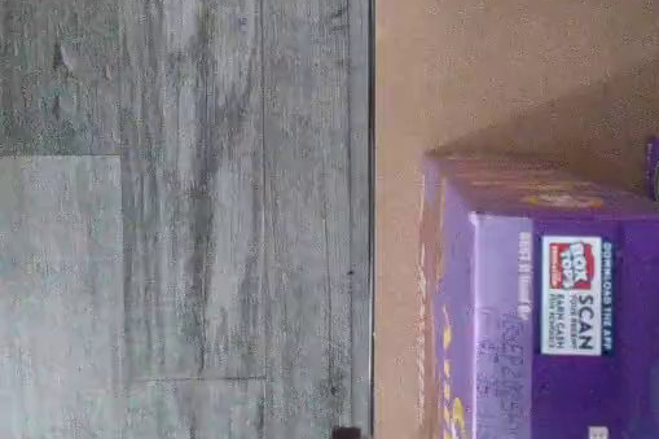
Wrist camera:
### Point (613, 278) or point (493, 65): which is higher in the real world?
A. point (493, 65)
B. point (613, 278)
B

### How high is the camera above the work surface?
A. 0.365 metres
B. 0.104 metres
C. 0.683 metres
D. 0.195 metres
A

